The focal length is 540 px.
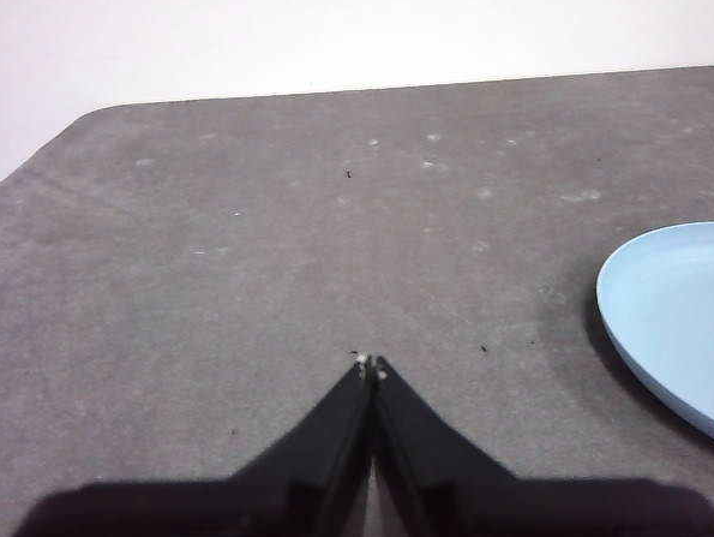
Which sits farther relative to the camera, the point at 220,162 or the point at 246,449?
the point at 220,162

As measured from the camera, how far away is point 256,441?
0.261m

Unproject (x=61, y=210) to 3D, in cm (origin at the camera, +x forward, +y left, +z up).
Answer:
(48.4, 25.7, 5.0)

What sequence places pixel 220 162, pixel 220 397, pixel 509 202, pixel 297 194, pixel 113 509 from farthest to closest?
1. pixel 220 162
2. pixel 297 194
3. pixel 509 202
4. pixel 220 397
5. pixel 113 509

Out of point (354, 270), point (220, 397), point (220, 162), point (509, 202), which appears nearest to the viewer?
point (220, 397)

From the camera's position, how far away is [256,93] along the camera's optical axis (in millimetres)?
746

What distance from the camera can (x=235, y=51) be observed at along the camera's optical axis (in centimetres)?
71.6

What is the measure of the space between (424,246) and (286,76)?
0.439m

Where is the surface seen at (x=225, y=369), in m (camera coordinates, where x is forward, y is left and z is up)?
(0.303, 0.073, -0.056)

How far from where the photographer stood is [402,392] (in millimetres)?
110

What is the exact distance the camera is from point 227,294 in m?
0.362

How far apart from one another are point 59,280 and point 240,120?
1.118 ft

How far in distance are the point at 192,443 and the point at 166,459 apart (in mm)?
13

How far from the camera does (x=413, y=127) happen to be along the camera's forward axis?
24.11 inches

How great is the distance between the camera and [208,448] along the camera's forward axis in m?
0.260

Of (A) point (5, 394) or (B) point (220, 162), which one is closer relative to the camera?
(A) point (5, 394)

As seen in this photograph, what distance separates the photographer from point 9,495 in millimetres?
246

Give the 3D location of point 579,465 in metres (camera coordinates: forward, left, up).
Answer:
(0.238, -0.097, -0.086)

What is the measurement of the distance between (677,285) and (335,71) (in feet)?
1.764

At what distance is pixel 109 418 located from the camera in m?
0.280

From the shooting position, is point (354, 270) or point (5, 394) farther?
point (354, 270)

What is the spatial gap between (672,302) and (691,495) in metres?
0.304

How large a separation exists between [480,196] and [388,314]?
17.8 cm
